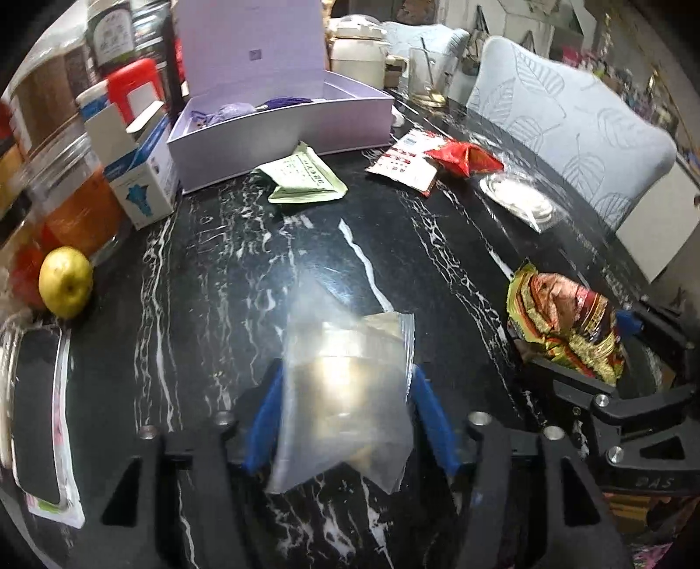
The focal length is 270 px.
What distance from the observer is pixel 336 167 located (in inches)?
8.95

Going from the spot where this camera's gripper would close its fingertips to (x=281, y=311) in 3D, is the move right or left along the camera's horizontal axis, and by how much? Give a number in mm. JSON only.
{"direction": "left", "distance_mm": 37}

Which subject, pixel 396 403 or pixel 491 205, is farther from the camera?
pixel 491 205

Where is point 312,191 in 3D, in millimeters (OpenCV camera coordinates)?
(-28, -78, 190)

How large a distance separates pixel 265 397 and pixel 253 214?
15.0cm

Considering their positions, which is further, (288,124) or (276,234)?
(288,124)

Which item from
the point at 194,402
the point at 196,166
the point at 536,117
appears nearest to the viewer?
the point at 194,402

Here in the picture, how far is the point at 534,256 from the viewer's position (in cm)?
17.6

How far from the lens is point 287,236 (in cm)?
17.6

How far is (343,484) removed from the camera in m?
0.096

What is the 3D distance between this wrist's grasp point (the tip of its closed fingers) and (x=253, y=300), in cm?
6.6

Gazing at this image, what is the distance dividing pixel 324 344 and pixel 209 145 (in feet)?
0.673

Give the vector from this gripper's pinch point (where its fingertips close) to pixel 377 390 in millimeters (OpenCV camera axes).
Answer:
(11, 1, -32)

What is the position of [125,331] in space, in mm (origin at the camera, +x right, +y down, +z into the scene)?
(-148, 23, 131)

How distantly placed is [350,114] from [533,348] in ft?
0.801

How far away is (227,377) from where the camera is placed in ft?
0.400

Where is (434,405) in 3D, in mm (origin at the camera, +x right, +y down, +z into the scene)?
(28, 36, 81)

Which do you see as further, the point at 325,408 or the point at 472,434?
the point at 325,408

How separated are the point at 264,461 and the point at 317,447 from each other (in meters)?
0.022

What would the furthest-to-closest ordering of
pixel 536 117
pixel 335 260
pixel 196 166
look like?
1. pixel 536 117
2. pixel 196 166
3. pixel 335 260

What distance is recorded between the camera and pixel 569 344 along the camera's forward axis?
9.9 centimetres

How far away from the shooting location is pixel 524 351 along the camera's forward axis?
11.9 cm

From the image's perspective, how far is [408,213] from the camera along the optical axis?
0.193m

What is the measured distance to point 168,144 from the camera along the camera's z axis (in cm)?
16.4

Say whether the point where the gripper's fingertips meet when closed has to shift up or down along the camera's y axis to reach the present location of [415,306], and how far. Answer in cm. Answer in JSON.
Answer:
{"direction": "up", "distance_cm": 2.9}

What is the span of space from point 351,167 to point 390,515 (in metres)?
0.257

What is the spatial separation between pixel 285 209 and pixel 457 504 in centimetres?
21.5
